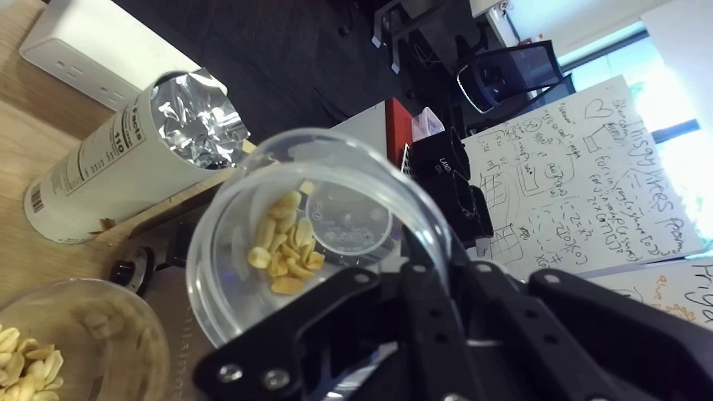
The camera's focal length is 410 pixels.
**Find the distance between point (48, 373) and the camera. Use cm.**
Depth: 22.1 centimetres.

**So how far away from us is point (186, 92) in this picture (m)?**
Somewhere near 0.258 metres.

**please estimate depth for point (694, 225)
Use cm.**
Somewhere near 125.0 centimetres.

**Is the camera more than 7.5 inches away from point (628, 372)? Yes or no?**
No.

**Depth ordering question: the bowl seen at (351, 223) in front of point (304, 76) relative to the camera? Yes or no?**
Yes.

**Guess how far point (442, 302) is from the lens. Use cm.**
I'd estimate 10.1 centimetres.

